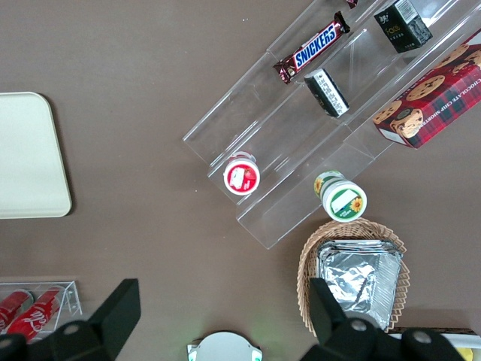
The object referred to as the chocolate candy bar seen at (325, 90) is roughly 75 millimeters long.
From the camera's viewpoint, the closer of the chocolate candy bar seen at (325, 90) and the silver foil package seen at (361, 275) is the chocolate candy bar.
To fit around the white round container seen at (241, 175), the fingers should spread 50 millimeters.
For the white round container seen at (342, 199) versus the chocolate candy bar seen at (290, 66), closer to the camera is the white round container.
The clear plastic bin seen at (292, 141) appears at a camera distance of 593 millimeters.
